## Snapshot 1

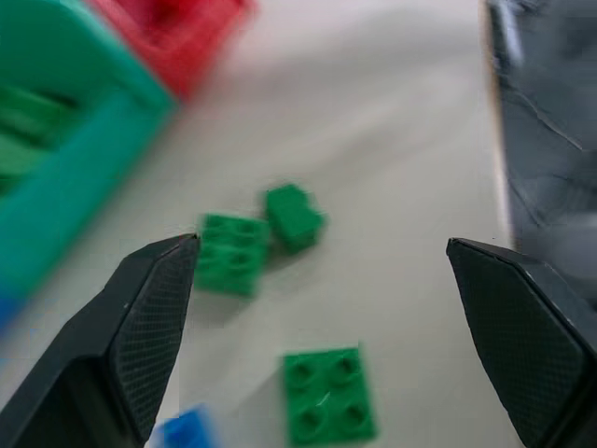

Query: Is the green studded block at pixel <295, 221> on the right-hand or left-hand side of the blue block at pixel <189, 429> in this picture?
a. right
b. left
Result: a
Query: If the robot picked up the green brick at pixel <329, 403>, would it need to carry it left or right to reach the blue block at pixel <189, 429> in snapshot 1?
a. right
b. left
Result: b
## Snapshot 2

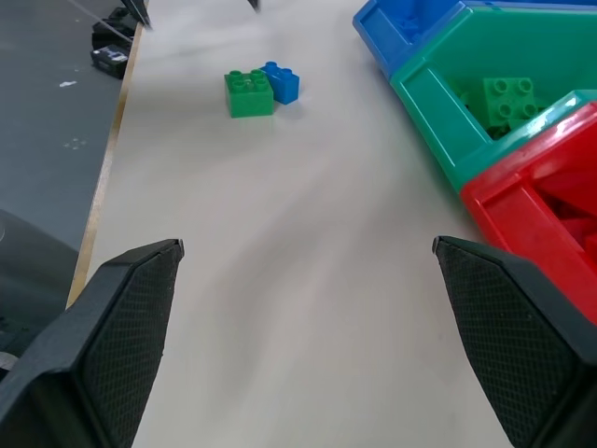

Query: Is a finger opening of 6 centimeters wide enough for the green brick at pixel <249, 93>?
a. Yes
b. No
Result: a
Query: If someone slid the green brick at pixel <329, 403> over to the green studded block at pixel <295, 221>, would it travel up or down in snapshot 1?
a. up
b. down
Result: a
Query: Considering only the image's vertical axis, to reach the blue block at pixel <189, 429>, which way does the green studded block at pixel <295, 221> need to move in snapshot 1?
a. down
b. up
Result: a
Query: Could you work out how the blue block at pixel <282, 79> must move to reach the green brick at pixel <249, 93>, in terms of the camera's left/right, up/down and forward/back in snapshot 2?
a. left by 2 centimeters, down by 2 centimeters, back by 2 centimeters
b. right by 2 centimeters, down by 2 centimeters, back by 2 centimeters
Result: a
